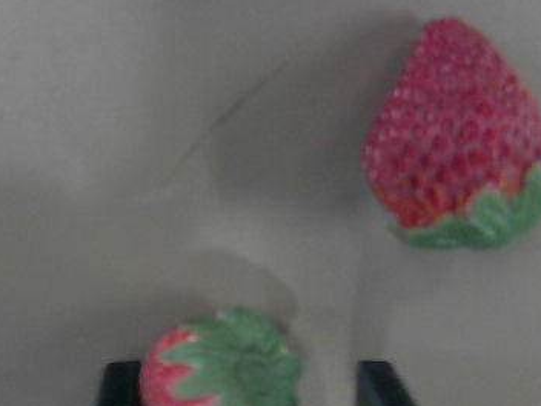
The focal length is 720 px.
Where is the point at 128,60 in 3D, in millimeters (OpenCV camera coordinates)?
(-24, -24, 121)

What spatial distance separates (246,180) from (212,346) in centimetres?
3.2

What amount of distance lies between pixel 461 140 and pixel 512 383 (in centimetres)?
8.6

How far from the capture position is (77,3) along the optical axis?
115mm

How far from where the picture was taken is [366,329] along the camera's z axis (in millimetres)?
159

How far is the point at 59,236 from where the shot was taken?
13.1cm

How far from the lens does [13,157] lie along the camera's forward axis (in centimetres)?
12.3

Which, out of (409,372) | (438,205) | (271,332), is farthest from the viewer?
(409,372)

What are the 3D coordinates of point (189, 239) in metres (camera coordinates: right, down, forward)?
(-0.016, 0.007, 0.138)

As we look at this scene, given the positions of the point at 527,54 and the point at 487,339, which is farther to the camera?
the point at 487,339

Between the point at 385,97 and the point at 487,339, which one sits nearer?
the point at 385,97

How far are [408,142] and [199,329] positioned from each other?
0.051m

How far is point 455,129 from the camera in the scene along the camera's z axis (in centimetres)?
11.6

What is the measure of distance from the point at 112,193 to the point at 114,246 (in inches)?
0.44

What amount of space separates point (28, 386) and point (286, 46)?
8.5cm

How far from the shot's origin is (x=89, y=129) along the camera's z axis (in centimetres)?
12.4

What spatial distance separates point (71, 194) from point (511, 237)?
0.250 feet

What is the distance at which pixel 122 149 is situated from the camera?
0.127 m

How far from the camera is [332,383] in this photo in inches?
6.41

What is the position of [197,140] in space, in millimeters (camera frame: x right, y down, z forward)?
(-13, -11, 131)

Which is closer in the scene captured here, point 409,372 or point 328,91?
point 328,91

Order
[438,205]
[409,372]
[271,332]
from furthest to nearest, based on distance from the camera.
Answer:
[409,372] > [271,332] > [438,205]

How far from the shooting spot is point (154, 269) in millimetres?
139
